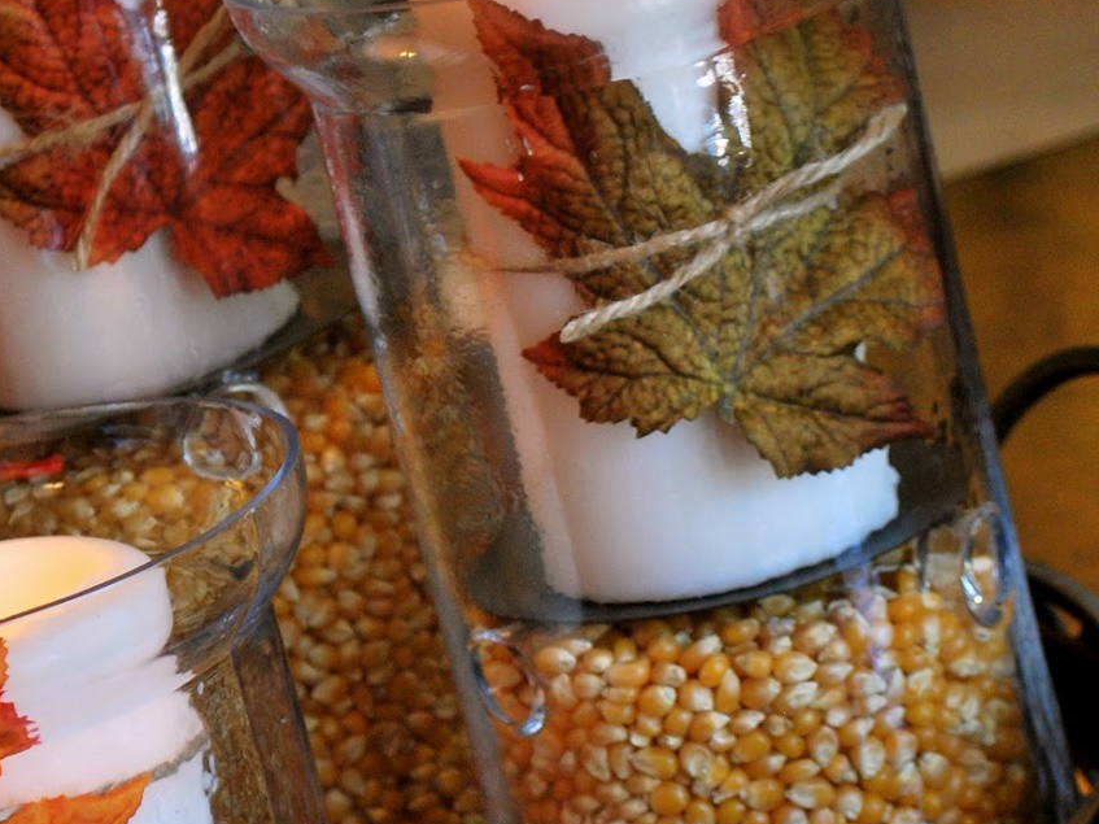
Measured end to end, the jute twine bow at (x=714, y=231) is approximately 73 millimetres.
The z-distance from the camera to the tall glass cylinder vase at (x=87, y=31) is 710 millimetres.
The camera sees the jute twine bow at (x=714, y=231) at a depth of 640 millimetres.
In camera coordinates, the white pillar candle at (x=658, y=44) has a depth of 633 millimetres.
